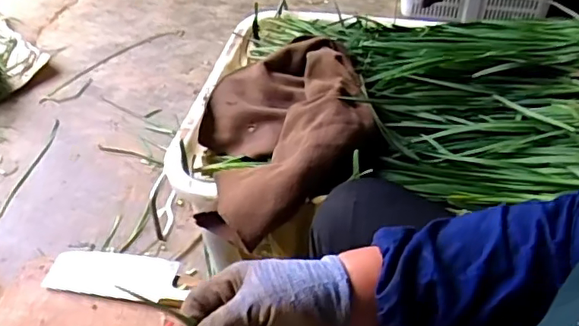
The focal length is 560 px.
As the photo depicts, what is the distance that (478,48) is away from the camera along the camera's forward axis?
2.896ft

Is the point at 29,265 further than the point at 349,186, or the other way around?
the point at 29,265

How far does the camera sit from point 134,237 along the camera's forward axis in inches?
45.26

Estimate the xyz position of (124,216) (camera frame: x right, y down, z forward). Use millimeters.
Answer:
(-351, 113, 1181)

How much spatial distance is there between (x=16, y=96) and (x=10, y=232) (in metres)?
0.51

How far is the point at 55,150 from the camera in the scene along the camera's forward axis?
1332 millimetres

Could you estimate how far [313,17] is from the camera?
1.02m

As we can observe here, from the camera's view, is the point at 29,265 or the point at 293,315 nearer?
the point at 293,315

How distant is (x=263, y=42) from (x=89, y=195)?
54.0cm

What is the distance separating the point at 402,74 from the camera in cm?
86.5

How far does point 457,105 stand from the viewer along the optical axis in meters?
0.84

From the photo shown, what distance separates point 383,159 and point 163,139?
0.72 metres

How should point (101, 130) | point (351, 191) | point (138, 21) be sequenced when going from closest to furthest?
point (351, 191) < point (101, 130) < point (138, 21)

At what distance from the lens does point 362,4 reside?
5.891 ft

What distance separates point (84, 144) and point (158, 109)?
20.5 centimetres

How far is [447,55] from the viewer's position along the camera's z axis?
88.3 centimetres

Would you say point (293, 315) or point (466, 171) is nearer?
point (293, 315)

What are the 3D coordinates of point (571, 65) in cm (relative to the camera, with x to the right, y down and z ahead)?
(41.7, -14.4, 85.2)

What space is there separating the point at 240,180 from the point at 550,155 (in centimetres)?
41.3

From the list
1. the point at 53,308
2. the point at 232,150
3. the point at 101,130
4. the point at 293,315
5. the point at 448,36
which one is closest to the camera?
the point at 293,315

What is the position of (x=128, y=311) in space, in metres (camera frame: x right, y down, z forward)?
(-0.210, 0.193, 0.720)

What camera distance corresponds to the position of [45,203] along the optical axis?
1.22 meters

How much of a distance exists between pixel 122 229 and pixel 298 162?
59.7 centimetres
